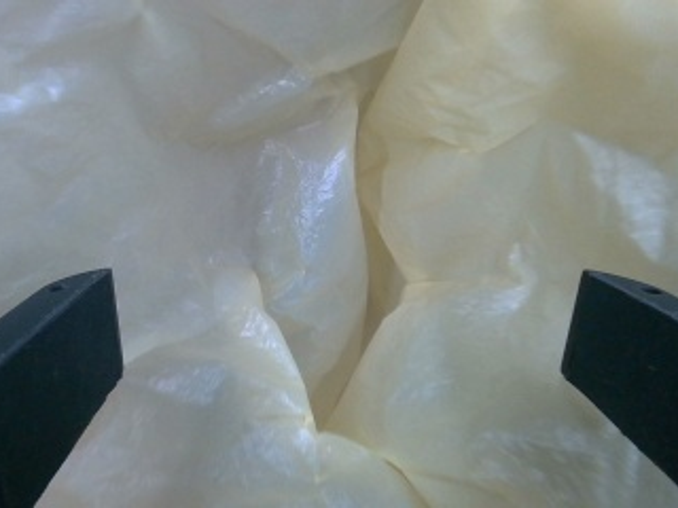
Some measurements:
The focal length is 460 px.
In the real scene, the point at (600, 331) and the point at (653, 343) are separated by 1.0 cm, point to point.
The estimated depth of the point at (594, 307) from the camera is 8.9 cm.
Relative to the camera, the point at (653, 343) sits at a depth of 7.8 cm.
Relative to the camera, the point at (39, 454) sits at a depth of 6.2 cm.
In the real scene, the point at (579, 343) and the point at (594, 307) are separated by 0.8 cm, point to point.
